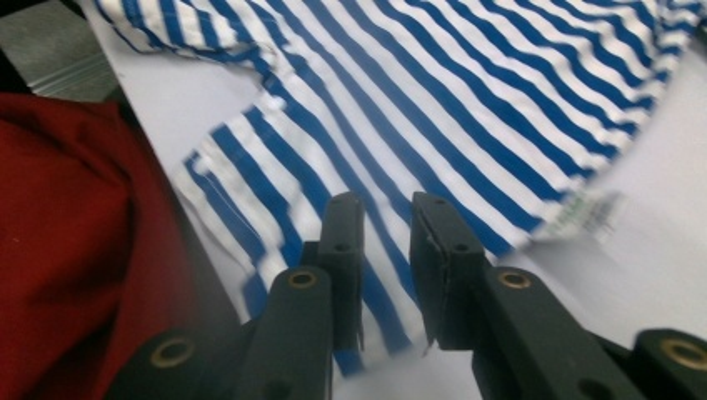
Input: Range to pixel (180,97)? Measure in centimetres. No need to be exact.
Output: 20
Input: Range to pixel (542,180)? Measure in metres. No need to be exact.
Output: 0.16
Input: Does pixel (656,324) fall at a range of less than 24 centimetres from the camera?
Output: yep
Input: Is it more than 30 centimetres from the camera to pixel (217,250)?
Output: nope
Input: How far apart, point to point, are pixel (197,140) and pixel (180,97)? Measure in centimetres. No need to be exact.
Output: 3
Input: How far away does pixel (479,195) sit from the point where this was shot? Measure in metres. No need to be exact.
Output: 0.16
